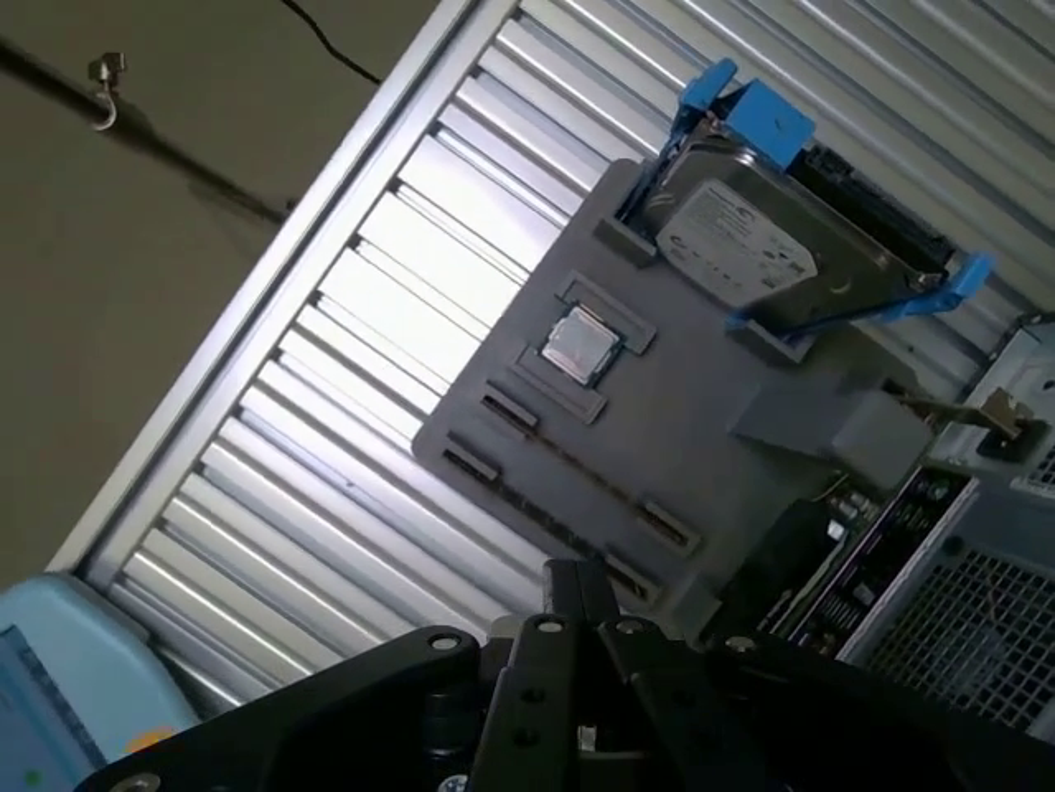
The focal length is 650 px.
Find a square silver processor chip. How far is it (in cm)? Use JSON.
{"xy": [581, 347], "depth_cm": 35.6}
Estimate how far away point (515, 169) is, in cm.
37.0
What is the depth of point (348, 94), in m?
1.11
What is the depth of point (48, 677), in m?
0.35
